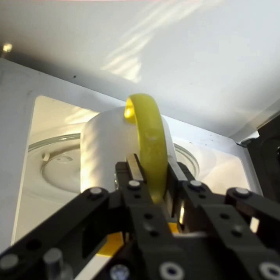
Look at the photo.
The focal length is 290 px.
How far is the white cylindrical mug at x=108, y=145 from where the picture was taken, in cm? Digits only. 18.8
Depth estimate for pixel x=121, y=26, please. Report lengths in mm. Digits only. 243
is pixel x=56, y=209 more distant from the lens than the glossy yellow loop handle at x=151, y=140 Yep.
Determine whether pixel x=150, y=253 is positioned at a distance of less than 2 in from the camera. Nope.
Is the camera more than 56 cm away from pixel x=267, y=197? Nope.
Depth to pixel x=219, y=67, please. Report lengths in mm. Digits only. 300
